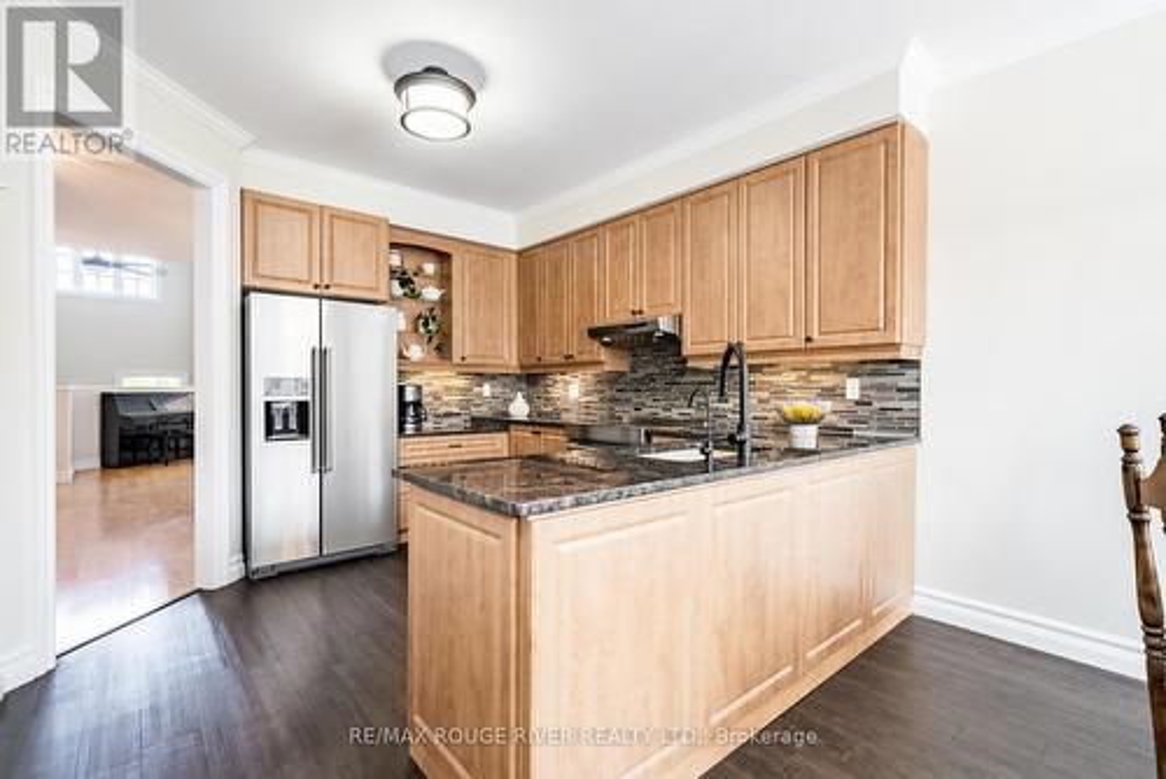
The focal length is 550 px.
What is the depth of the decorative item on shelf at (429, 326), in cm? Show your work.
Endpoints: (429, 307), (429, 342)
Actual span ≈ 29.8 cm
Span in pixels = 342 - 307 = 35 px
Distance = focal length * actual span / span in pixels = 550 * 29.8 / 35 = 468.3 cm
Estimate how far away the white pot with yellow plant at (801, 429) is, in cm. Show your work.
Endpoints: (804, 401), (804, 451)
Actual span ≈ 24.2 cm
Span in pixels = 451 - 401 = 50 px
Distance = focal length * actual span / span in pixels = 550 * 24.2 / 50 = 266.2 cm
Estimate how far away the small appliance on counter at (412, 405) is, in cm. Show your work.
Endpoints: (410, 383), (411, 434)
Actual span ≈ 41.0 cm
Span in pixels = sqrt((411 - 410)^2 + (434 - 383)^2) = 51 px
Distance = focal length * actual span / span in pixels = 550 * 41.0 / 51 = 442.2 cm
